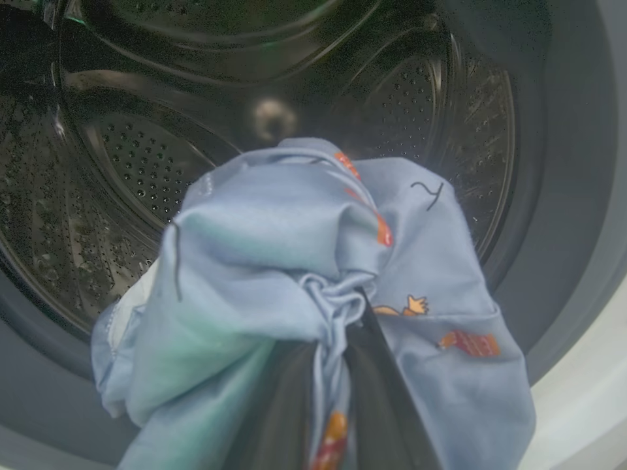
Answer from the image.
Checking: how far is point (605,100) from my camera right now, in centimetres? 9.7 cm
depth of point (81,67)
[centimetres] 35.0 cm
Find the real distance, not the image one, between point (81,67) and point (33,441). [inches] 14.4 in
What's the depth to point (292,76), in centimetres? 36.8 cm
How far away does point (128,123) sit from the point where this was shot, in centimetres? 40.0 cm
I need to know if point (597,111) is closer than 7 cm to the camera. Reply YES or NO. NO
